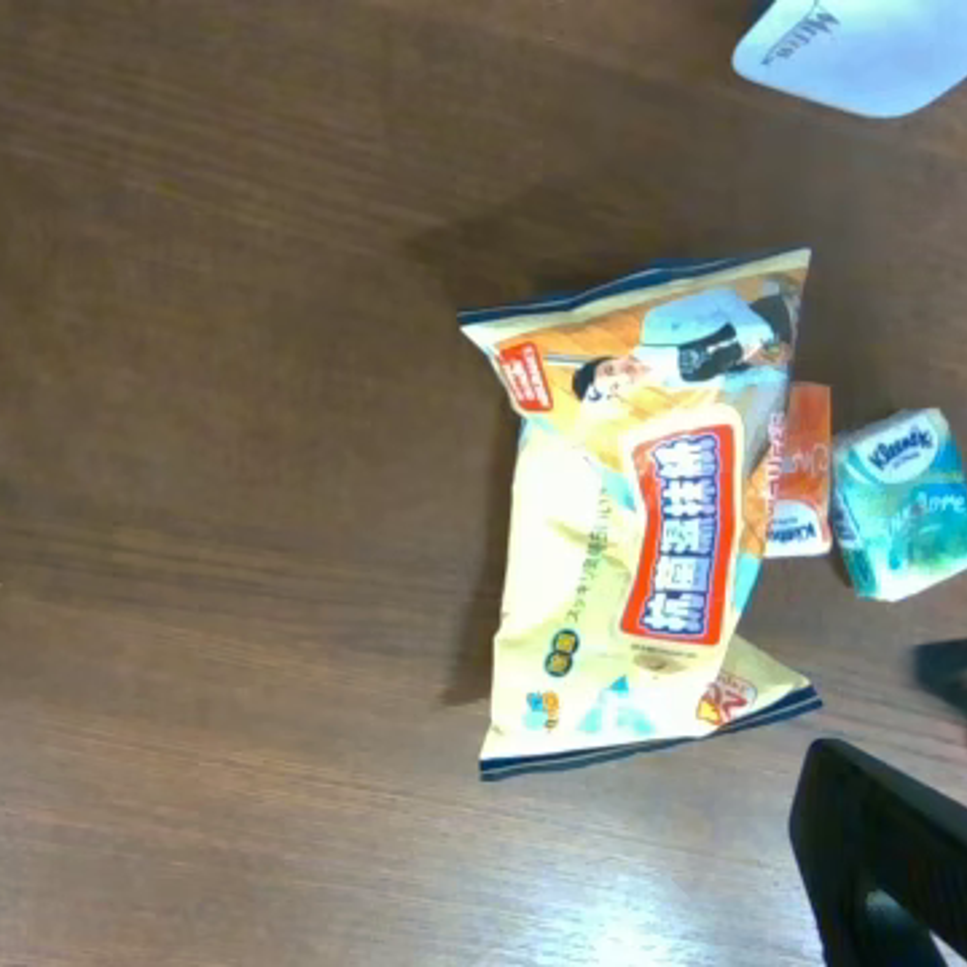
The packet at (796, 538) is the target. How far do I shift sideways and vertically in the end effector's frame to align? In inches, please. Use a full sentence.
It's 7.2 in right and 4.5 in down in the gripper's frame.
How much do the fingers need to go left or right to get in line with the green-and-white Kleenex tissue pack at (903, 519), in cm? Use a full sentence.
The left/right gap between the gripper fingers and the green-and-white Kleenex tissue pack at (903, 519) measures 23.2 cm right.
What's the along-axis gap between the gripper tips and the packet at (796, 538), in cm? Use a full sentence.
Depth-wise, along the approach, the packet at (796, 538) lies in front of the fingers by 25.6 cm.
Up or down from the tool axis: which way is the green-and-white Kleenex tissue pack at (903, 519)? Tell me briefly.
The gripper should go down.
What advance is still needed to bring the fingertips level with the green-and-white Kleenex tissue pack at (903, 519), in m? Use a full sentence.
The approach-axis offset between the TCP and the green-and-white Kleenex tissue pack at (903, 519) is 0.265 m.
